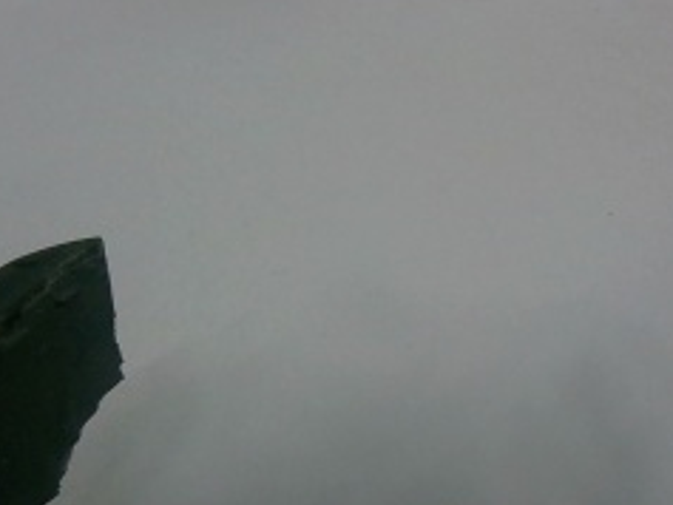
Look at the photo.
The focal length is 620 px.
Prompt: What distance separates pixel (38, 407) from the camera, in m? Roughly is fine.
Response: 0.07

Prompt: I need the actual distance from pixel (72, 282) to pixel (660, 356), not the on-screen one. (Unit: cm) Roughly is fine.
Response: 14

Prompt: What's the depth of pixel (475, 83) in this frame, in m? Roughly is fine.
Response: 0.24

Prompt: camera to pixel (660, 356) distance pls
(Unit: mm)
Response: 153

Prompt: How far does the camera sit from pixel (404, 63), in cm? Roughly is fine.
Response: 25

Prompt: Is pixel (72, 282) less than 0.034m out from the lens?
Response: No.

